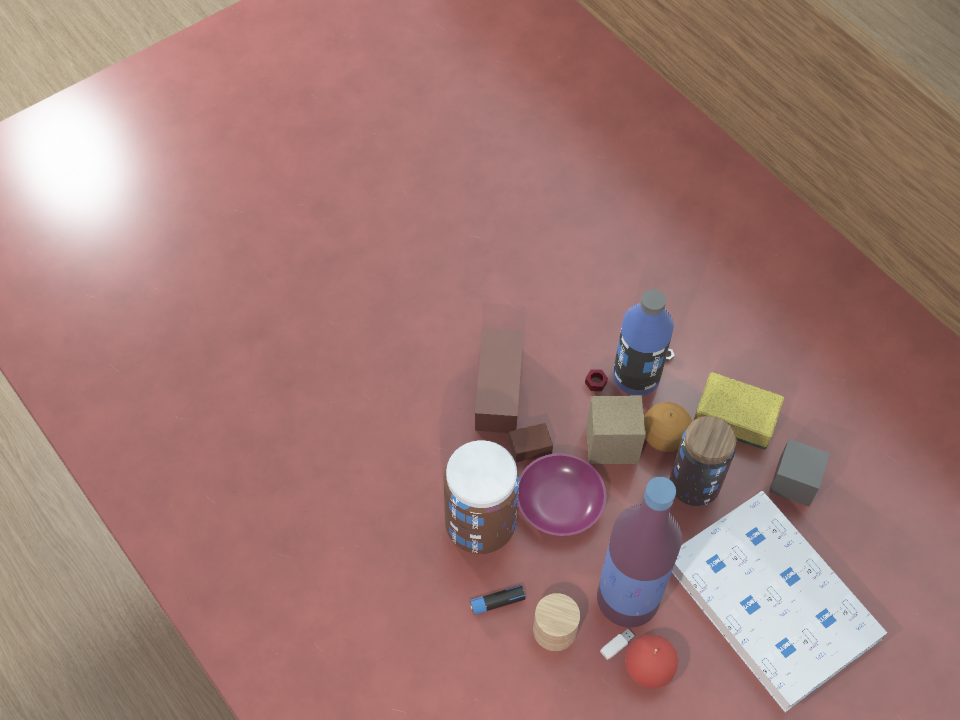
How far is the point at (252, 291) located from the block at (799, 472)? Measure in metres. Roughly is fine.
about 0.8 m
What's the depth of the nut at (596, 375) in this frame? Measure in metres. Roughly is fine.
about 1.7 m
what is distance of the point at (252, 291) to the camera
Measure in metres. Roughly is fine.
about 1.8 m
